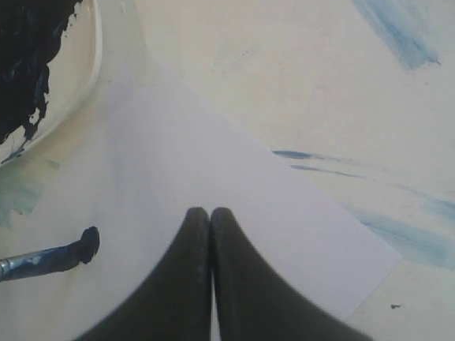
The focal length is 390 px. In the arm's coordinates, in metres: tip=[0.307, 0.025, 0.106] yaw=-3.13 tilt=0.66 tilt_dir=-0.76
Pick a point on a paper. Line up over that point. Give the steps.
Paper: at (159, 155)
Going straight down, the gripper lands at: (288, 213)
Offset right in the picture: about -0.082 m
Offset up in the picture: about 0.030 m
Picture right, in the arm's axes = (cos(yaw), sin(yaw)) = (cos(-3.13), sin(-3.13)) = (-1.000, -0.012)
Picture up, in the arm's axes = (-sin(yaw), cos(yaw)) = (0.012, -1.000)
Move = offset right * picture right + offset up * picture up = -0.082 * (-1.000, -0.012) + 0.030 * (0.012, -1.000) = (0.082, -0.029) m
New position = tip + move = (0.307, 0.025) + (0.082, -0.029) = (0.389, -0.004) m
Length of the move = sqrt(0.082^2 + (-0.029)^2) = 0.087 m
Lined up before moving (within 0.02 m)? 0.087 >= 0.02, so no
